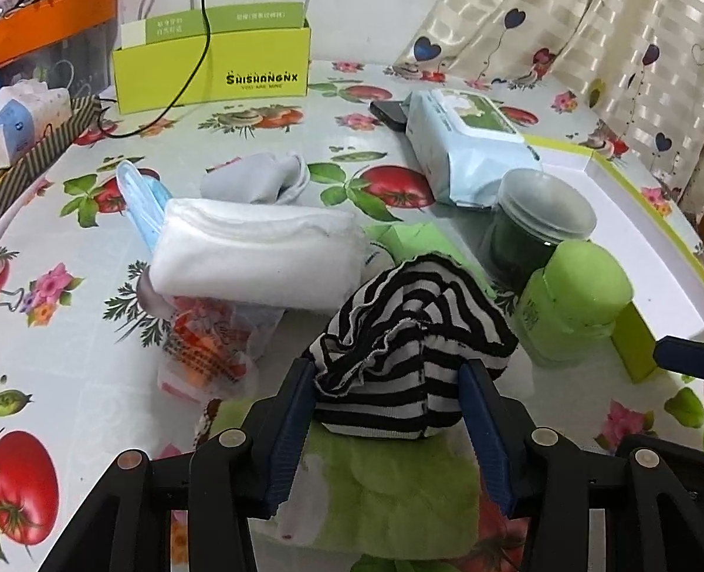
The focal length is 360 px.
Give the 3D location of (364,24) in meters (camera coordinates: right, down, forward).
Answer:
(0.011, -0.449, 0.505)

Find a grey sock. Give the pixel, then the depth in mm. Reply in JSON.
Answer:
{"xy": [252, 182], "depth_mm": 172}

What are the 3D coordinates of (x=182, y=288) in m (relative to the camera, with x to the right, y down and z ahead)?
(-0.078, 0.001, 0.153)

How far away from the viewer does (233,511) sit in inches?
2.26

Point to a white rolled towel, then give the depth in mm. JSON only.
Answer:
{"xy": [258, 259], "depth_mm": 151}

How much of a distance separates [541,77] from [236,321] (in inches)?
26.97

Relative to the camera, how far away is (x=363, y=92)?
18.14 inches

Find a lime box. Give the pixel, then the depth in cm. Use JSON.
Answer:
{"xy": [211, 71], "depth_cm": 37.7}

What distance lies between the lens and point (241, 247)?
0.152m

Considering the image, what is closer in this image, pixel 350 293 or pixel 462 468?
pixel 462 468

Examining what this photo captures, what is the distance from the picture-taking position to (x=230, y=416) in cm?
12.4

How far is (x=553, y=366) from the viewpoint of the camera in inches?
7.43

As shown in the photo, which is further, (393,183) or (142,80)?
(142,80)

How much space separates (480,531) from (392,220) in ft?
0.693

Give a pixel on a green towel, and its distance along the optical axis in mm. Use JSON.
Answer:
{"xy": [381, 493], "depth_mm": 113}

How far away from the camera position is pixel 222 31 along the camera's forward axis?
340mm

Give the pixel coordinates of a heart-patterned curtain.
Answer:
(651, 18)

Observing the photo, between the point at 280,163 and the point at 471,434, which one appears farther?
the point at 280,163

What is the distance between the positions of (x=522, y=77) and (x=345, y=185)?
0.536m

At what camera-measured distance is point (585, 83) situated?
0.546 m

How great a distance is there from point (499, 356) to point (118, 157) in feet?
1.269

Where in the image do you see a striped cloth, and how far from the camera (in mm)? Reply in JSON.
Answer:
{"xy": [416, 347], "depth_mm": 113}

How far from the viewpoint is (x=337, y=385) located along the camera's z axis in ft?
0.385
